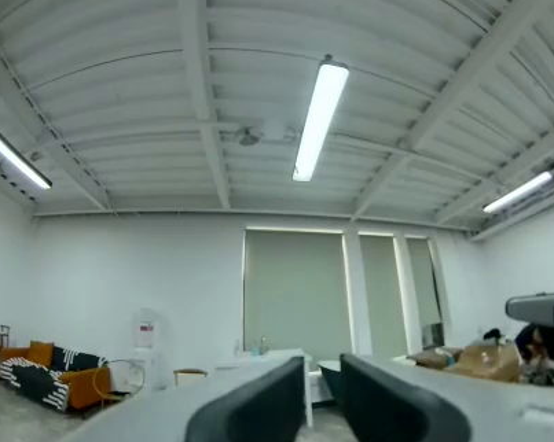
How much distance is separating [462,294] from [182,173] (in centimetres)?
485.6

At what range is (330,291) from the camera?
8.907 ft

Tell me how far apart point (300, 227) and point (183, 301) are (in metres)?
1.887

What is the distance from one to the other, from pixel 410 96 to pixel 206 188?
2464mm

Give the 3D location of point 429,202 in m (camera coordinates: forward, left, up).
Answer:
(2.833, -2.434, 0.378)

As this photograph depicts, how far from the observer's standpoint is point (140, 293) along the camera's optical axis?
241.1 cm

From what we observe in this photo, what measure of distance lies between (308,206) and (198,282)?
1.782m

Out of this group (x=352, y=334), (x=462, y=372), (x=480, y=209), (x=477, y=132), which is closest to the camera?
(x=462, y=372)

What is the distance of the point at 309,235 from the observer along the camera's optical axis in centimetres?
307.0

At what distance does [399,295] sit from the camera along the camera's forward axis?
274.4 centimetres

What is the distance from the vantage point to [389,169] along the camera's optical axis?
6.806ft

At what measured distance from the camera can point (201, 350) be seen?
2.175 meters

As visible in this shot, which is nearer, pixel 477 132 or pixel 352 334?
pixel 477 132

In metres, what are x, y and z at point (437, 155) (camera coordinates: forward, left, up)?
(1.951, -1.801, 0.828)

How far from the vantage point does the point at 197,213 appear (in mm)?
2998

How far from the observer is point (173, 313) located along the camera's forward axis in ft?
7.698

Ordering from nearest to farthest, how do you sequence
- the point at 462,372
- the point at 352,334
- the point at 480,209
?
the point at 462,372
the point at 352,334
the point at 480,209

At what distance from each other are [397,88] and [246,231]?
2437 mm

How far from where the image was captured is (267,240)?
9.718 ft

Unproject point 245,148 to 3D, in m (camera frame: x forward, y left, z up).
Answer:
(2.122, 0.328, 0.733)

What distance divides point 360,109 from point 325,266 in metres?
2.067

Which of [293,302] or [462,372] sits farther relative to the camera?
[293,302]

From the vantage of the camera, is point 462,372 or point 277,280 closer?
point 462,372
